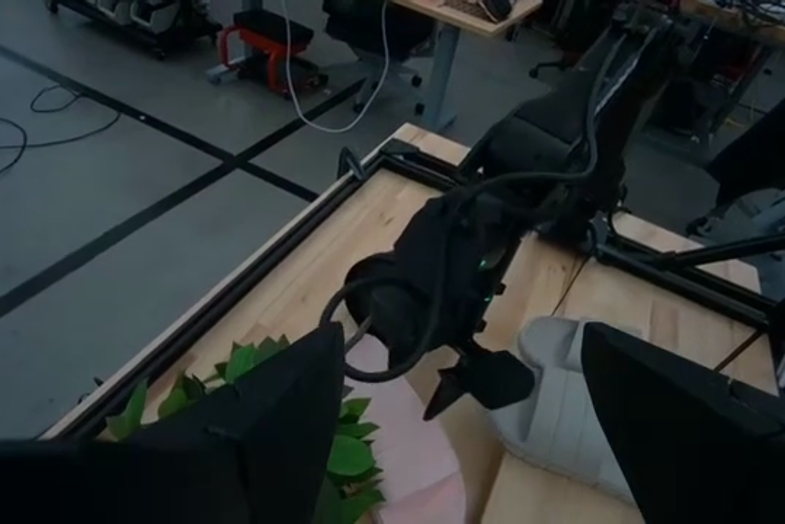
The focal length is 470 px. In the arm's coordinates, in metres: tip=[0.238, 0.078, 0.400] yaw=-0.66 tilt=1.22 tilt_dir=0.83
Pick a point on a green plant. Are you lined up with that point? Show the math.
Green plant: pixel (351, 450)
Spot straight below the gripper: below the image
Offset right in the image ≈ -0.013 m
Offset up in the image ≈ 0.098 m
Image right, in the arm's axes = (cos(yaw), sin(yaw)) = (cos(-0.66), sin(-0.66)) = (0.790, -0.613)
Image up, in the arm's axes = (-sin(yaw), cos(yaw)) = (0.613, 0.790)
Move = offset right · image right + offset up · image up = -0.013 · (0.790, -0.613) + 0.098 · (0.613, 0.790) = (0.050, 0.085) m
Goal = tip + move = (0.238, 0.078) + (0.050, 0.085) = (0.288, 0.163) m
Length of the move = √(0.050² + 0.085²) = 0.099 m
Lined up (within 0.02 m)? 0.099 ≥ 0.02, so no
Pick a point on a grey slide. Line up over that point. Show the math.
Grey slide: pixel (547, 427)
Spot straight below the gripper: below the image
Offset right in the image ≈ 0.180 m
Offset up in the image ≈ 0.182 m
Image right, in the arm's axes = (cos(yaw), sin(yaw)) = (cos(-0.66), sin(-0.66)) = (0.790, -0.613)
Image up, in the arm's axes = (-sin(yaw), cos(yaw)) = (0.613, 0.790)
Move = offset right · image right + offset up · image up = 0.180 · (0.790, -0.613) + 0.182 · (0.613, 0.790) = (0.254, 0.033) m
Goal = tip + move = (0.238, 0.078) + (0.254, 0.033) = (0.492, 0.111) m
Length of the move = √(0.254² + 0.033²) = 0.256 m
Lined up already (within 0.02 m)? 0.256 ≥ 0.02, so no
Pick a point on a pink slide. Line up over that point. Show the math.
Pink slide: pixel (422, 486)
Spot straight below the gripper: below the image
Offset right in the image ≈ 0.065 m
Offset up in the image ≈ 0.134 m
Image right, in the arm's axes = (cos(yaw), sin(yaw)) = (cos(-0.66), sin(-0.66)) = (0.790, -0.613)
Image up, in the arm's axes = (-sin(yaw), cos(yaw)) = (0.613, 0.790)
Move = offset right · image right + offset up · image up = 0.065 · (0.790, -0.613) + 0.134 · (0.613, 0.790) = (0.133, 0.066) m
Goal = tip + move = (0.238, 0.078) + (0.133, 0.066) = (0.371, 0.144) m
Length of the move = √(0.133² + 0.066²) = 0.148 m
Lined up already (within 0.02 m)? 0.148 ≥ 0.02, so no
